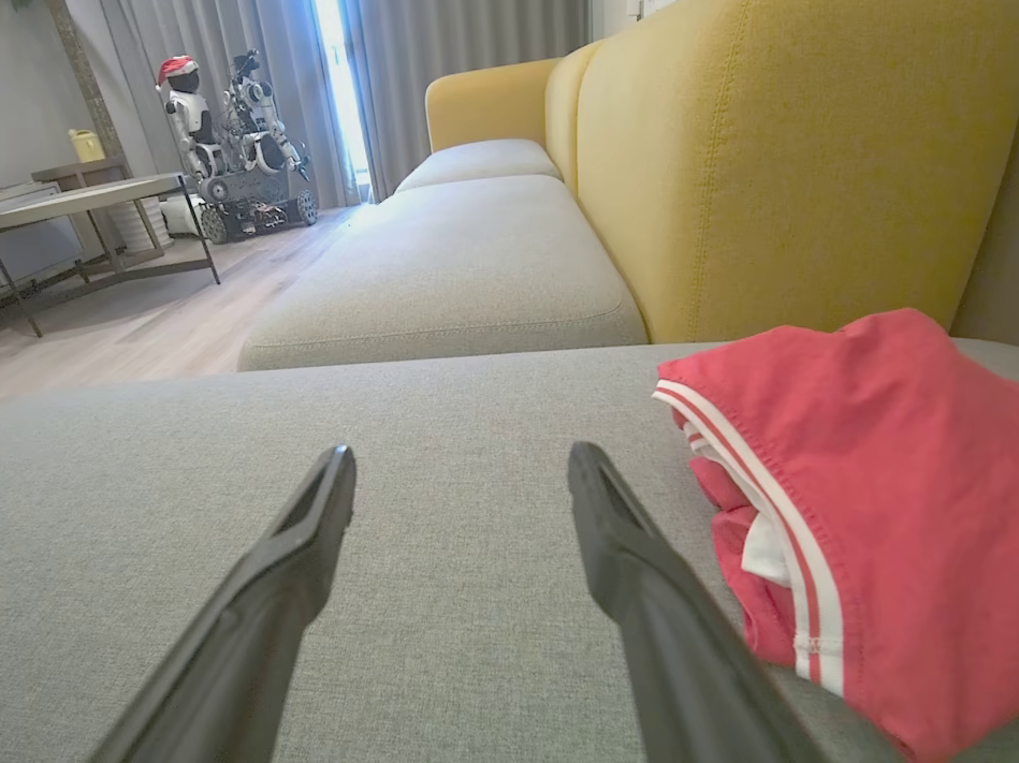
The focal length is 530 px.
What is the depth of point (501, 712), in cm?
20.7
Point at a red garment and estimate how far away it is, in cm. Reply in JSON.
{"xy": [904, 504], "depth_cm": 19.7}
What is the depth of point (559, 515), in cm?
28.4
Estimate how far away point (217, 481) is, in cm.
35.5
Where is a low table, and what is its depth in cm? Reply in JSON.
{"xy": [87, 200], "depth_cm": 189.3}
